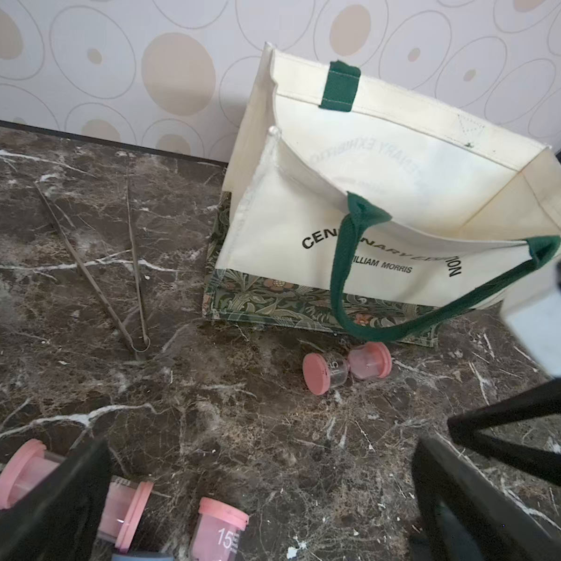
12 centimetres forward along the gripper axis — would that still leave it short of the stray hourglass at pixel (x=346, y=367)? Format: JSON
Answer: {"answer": true}
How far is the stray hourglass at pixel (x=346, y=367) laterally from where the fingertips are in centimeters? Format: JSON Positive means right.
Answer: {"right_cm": 9.8}
